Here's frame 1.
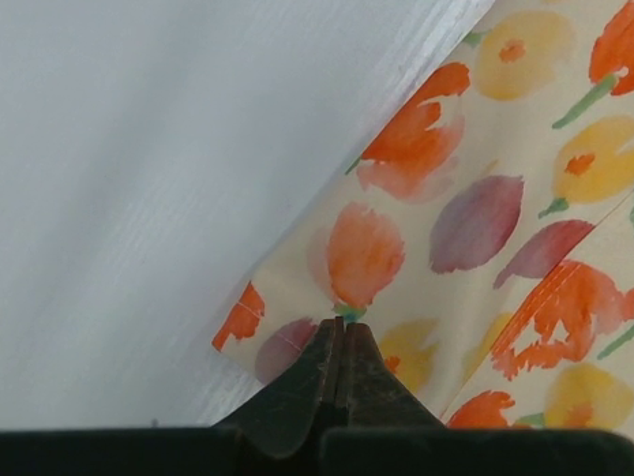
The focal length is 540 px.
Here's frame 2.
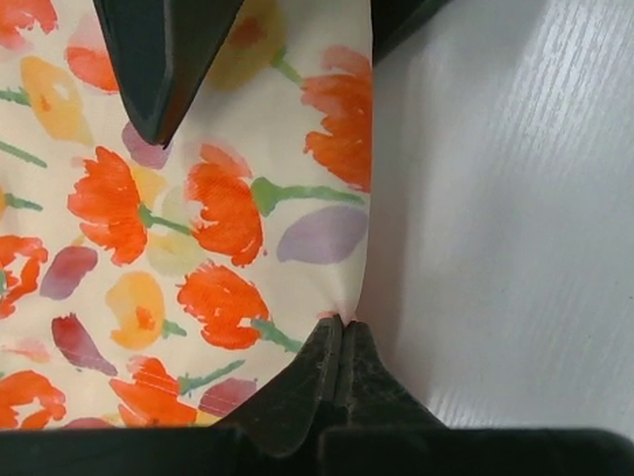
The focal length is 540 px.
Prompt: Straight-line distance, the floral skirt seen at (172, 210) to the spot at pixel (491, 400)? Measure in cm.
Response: 12.2 centimeters

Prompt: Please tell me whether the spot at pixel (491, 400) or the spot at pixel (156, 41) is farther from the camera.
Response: The spot at pixel (491, 400)

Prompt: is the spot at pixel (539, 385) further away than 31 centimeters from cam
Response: No

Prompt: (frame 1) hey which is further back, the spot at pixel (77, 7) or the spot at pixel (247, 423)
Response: The spot at pixel (77, 7)

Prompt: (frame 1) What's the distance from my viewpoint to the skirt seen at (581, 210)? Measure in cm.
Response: 14.7 centimeters

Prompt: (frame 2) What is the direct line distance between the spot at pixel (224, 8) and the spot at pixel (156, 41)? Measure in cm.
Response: 1.9 centimeters

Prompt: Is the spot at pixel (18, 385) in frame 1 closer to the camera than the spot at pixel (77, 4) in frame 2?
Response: Yes

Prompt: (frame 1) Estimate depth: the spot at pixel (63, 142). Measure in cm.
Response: 15.7 centimeters

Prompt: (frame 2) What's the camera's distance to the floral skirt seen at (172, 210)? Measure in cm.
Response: 18.5 centimeters

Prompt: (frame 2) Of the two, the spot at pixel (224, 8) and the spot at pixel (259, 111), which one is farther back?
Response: The spot at pixel (259, 111)

